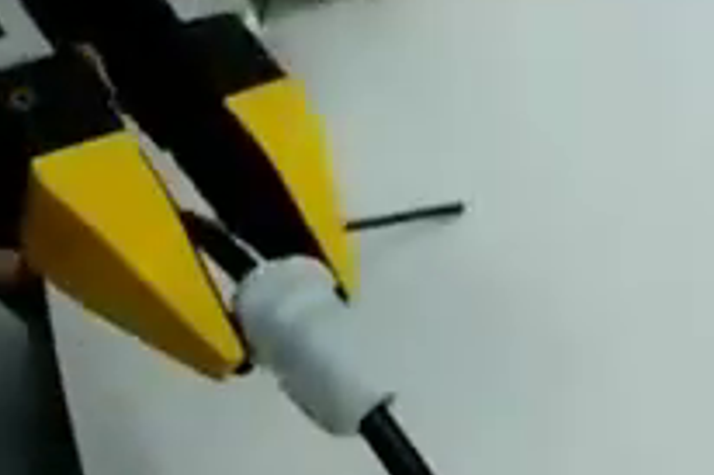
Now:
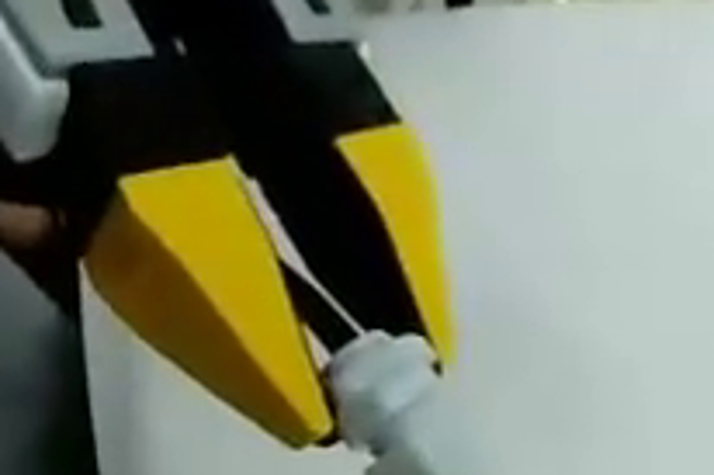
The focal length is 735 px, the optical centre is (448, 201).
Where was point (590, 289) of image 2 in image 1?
[529, 235]
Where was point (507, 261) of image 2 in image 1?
[445, 221]
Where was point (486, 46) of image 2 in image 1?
[410, 20]
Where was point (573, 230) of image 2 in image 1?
[507, 183]
